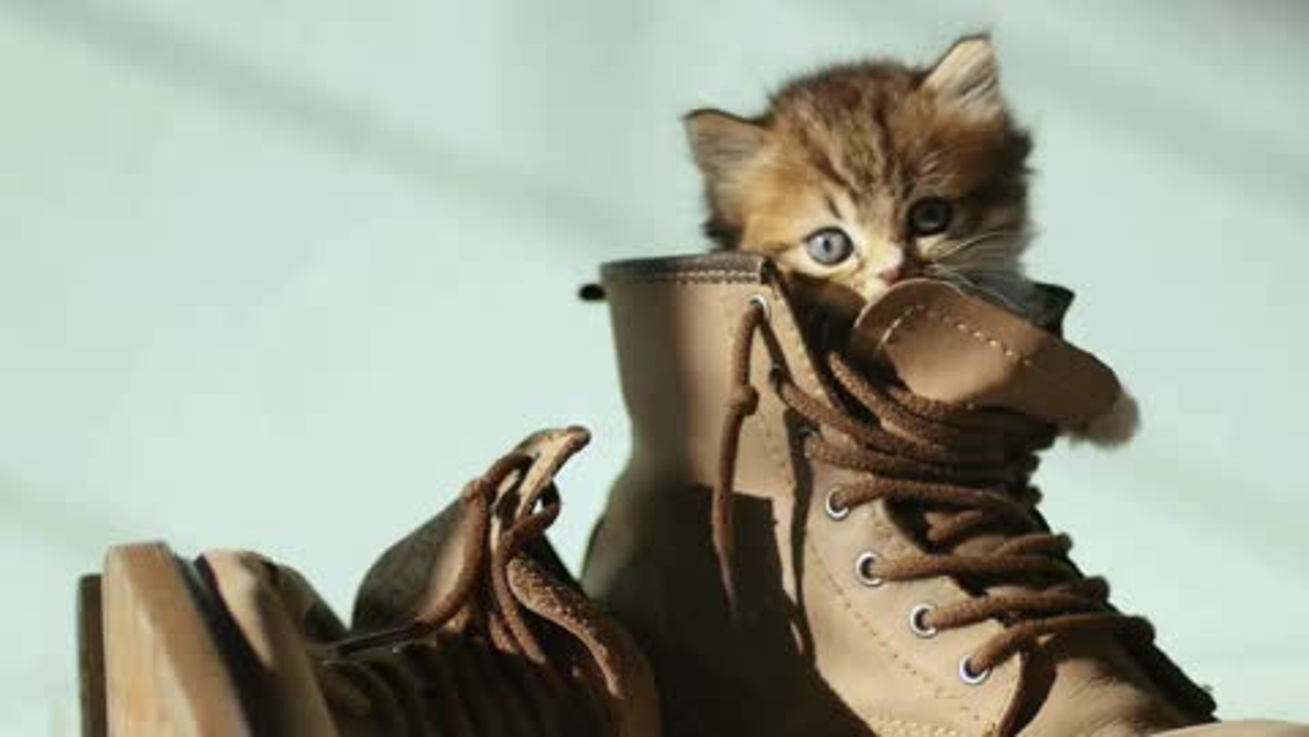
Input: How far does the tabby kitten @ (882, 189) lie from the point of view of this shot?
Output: Close to 30.6 in.
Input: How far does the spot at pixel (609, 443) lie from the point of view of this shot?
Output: Close to 42.0 in.
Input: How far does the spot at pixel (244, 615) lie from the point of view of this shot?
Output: Close to 23.2 in.
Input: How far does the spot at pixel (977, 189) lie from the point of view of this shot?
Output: Close to 31.2 in.
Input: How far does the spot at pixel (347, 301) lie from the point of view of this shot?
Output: Close to 40.7 in.
